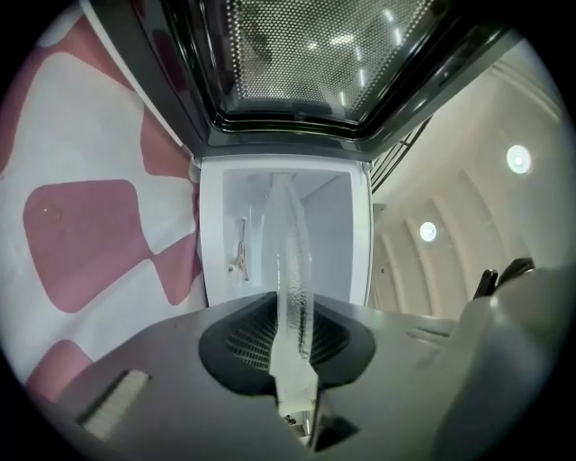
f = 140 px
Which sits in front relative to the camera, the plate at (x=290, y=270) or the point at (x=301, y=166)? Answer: the plate at (x=290, y=270)
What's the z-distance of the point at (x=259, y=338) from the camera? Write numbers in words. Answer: three inches
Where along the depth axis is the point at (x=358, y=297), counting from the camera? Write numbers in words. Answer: seven inches
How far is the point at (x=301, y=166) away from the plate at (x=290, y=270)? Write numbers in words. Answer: five inches
